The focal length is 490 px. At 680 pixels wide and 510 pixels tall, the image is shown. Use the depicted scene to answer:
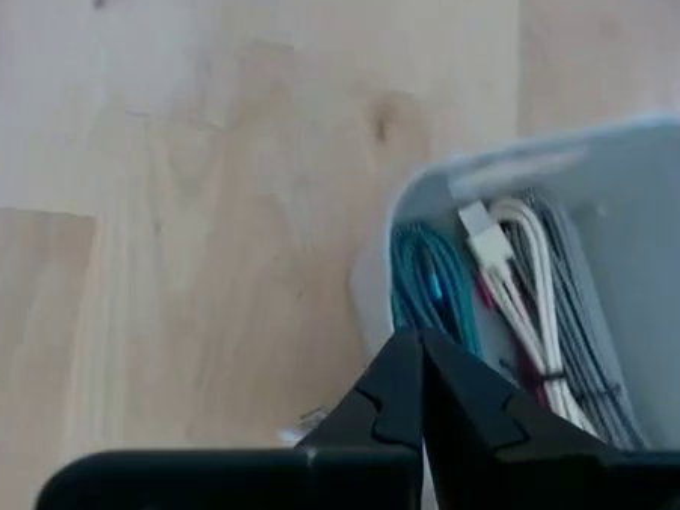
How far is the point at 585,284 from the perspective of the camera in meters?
0.235

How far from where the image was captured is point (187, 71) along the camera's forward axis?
217 mm

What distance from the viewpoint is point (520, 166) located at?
19.8cm

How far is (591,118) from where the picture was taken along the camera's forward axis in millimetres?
259

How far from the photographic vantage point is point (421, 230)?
0.722 ft

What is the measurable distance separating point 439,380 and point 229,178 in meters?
0.156

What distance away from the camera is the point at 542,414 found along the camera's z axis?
6.5cm

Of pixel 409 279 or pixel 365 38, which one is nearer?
pixel 409 279

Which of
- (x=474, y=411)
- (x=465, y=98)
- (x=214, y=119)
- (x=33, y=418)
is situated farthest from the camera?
(x=465, y=98)

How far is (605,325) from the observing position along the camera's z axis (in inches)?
9.17

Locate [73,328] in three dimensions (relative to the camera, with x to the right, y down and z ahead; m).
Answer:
(-0.102, 0.028, 0.193)

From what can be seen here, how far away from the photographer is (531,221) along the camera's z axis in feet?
0.735

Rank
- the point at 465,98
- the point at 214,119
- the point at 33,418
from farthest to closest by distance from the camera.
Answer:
the point at 465,98 → the point at 214,119 → the point at 33,418

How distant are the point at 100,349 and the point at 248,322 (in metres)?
0.056

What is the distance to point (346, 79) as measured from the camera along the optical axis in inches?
9.14

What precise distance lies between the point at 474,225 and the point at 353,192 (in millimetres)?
57

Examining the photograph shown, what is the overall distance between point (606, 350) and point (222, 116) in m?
0.211

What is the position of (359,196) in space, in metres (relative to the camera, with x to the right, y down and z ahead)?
(0.009, -0.027, 0.225)

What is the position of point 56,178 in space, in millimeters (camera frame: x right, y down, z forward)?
(-112, -30, 199)

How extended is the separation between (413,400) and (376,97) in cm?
19.0

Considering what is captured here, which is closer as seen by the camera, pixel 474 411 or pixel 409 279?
pixel 474 411

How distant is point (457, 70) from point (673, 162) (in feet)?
0.358
